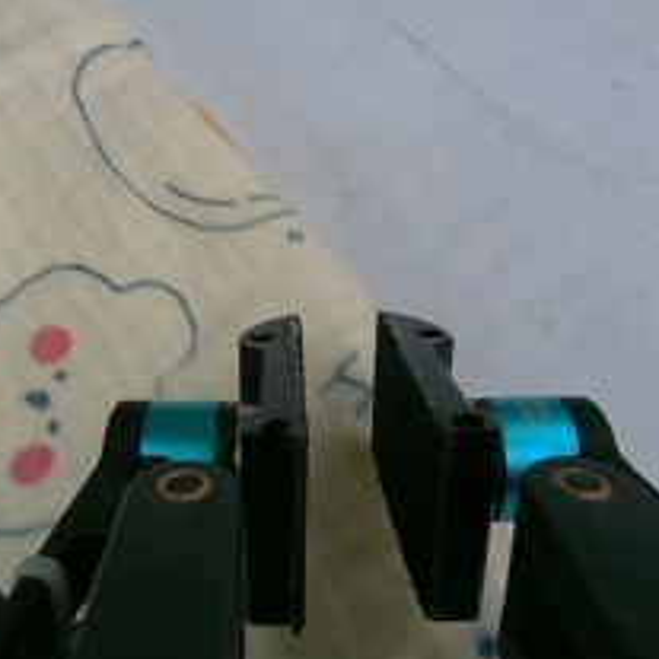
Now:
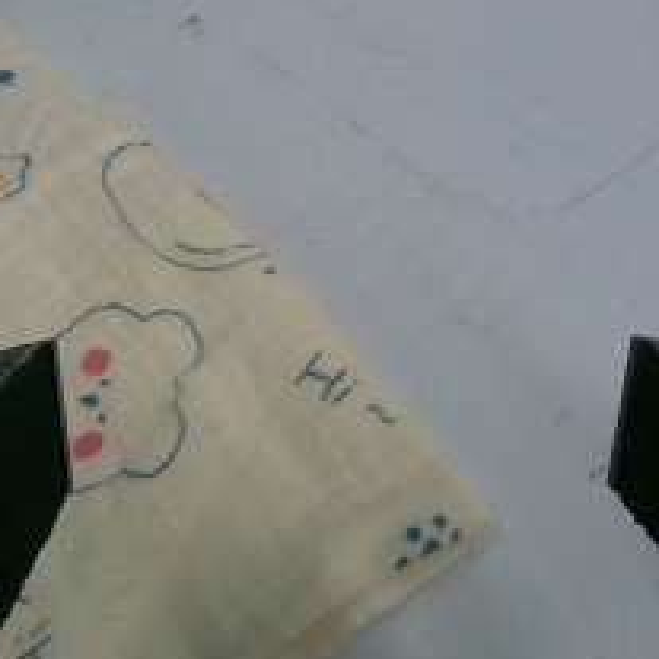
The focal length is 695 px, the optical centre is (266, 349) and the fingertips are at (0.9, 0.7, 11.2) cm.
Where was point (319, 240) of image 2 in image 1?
[359, 193]
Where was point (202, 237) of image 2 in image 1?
[203, 179]
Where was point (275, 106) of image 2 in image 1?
[308, 6]
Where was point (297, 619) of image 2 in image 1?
out of view
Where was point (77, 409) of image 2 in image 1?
[20, 409]
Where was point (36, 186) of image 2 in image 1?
out of view
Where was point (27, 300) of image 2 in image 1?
out of view
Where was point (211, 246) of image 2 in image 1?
[216, 195]
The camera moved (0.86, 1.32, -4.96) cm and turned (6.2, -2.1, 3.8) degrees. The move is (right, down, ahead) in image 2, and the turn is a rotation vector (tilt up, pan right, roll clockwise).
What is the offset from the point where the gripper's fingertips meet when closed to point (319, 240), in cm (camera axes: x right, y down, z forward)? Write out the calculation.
In image 1: (359, 193)
Lens distortion: small
Without the rotation = (359, 193) rotated by (-6.2, 2.1, -3.8) degrees = (375, 263)
Parallax in x = 375 - 319 = 56 px
Pixels from centre = 375 - 266 = 109 px
Depth = (focal length * move right - pixels from centre * move ahead) / parallax = (695 * 0.86 - 109 * (-4.96)) / 56 = (597.7 - (-540.64)) / 56 = 1138.34 / 56 = 20.3 cm
Right of the camera = (x - centre x) * depth / focal length = (319 - 266) * 20.3 / 695 = 1.5 cm
Down from the camera = (y - centre y) * depth / focal length = (240 - 349) * 20.3 / 695 = -3.2 cm
Offset = (right, down, depth) - fingertips = (1.5, -3.2, 20.3) - (0.9, 0.7, 11.2) = (0.6, -3.9, 9.1) cm
Between the fingers? no
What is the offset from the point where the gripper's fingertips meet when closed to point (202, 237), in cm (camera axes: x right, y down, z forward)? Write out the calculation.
In image 1: (203, 179)
Lens distortion: small
Without the rotation = (203, 179) rotated by (-6.2, 2.1, -3.8) degrees = (221, 261)
Parallax in y = 261 - 237 = 24 px
Pixels from centre = 261 - 349 = -88 px
Depth = (focal length * move down - pixels from centre * move ahead) / parallax = (695 * 1.32 - (-88) * (-4.96)) / 24 = (917.4 - 436.48) / 24 = 480.92 / 24 = 20.0 cm
Right of the camera = (x - centre x) * depth / focal length = (202 - 266) * 20.0 / 695 = -1.8 cm
Down from the camera = (y - centre y) * depth / focal length = (237 - 349) * 20.0 / 695 = -3.2 cm
Offset = (right, down, depth) - fingertips = (-1.8, -3.2, 20.0) - (0.9, 0.7, 11.2) = (-2.7, -3.9, 8.8) cm
Between the fingers? no
